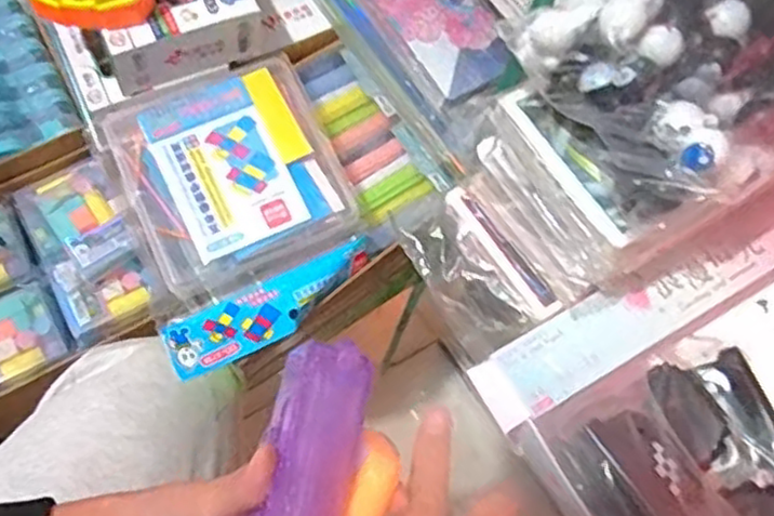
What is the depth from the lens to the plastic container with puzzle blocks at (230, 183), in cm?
52.8
